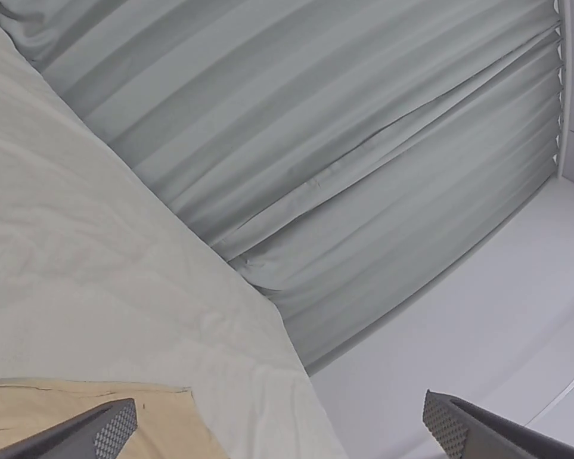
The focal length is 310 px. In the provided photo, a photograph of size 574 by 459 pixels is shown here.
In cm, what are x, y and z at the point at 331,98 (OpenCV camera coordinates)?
(18.4, -53.5, 121.6)

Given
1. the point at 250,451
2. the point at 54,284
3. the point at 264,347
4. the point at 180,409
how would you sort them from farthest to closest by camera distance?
the point at 264,347 → the point at 250,451 → the point at 180,409 → the point at 54,284

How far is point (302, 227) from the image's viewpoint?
5.016ft

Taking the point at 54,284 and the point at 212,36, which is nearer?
the point at 54,284

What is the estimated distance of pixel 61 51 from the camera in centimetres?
77.3

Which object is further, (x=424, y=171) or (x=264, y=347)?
(x=424, y=171)

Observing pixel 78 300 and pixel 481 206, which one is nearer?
pixel 78 300

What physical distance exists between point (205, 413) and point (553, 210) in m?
2.877

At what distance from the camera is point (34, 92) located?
0.653 metres

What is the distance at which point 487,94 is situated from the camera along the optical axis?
1450 mm

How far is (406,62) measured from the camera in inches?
48.67

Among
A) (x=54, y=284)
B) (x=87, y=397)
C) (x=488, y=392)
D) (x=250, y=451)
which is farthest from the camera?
(x=488, y=392)

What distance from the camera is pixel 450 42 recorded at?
1.248m

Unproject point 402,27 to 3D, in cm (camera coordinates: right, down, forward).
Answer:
(48.9, -85.3, 113.6)

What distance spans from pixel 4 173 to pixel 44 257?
17.5 cm

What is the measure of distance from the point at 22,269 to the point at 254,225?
42.33 inches

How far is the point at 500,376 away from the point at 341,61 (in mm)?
2204

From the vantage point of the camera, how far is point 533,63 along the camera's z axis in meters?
1.468

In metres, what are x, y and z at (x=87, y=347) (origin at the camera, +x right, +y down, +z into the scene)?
(-0.288, 0.169, 0.378)

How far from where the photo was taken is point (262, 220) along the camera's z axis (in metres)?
1.393

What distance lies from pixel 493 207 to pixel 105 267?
2.386 metres

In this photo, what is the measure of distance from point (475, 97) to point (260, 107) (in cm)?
116.5

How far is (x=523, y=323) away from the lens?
71.08 inches
